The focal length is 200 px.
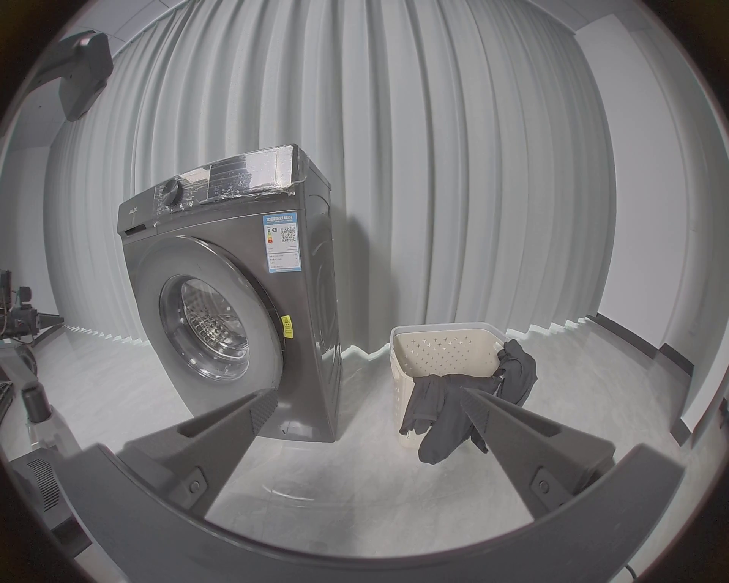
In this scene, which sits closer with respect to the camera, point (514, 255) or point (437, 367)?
point (437, 367)

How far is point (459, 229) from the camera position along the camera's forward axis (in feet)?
2.75

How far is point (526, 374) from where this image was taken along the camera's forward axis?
38.6 centimetres

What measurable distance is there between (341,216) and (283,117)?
1.738 ft

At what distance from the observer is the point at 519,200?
0.81 m

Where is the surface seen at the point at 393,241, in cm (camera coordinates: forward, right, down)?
(93.5, 13.9, -24.3)

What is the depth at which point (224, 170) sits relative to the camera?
0.29 metres

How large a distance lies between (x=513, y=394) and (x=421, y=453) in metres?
0.29

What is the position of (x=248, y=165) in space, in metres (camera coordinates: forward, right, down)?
(0.292, -0.212, -0.231)

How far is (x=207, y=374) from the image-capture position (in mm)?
455

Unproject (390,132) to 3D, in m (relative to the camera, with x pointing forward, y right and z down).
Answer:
(0.755, 0.119, -0.734)

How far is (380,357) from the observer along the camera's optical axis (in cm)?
103.0

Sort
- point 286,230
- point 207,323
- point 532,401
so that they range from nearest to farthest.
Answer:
point 286,230, point 207,323, point 532,401

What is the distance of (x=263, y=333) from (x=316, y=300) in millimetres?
132

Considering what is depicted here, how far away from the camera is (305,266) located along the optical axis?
0.37 m

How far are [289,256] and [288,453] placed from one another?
25.14 inches

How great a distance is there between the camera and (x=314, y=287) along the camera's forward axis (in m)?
0.42

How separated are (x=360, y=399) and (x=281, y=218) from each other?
73.6 centimetres

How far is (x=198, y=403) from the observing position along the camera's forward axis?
0.50 m

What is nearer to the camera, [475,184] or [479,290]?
[475,184]

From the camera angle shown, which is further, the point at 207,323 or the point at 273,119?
the point at 273,119

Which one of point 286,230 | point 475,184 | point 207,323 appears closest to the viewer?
point 286,230

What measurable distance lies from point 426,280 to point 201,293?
2.923 feet
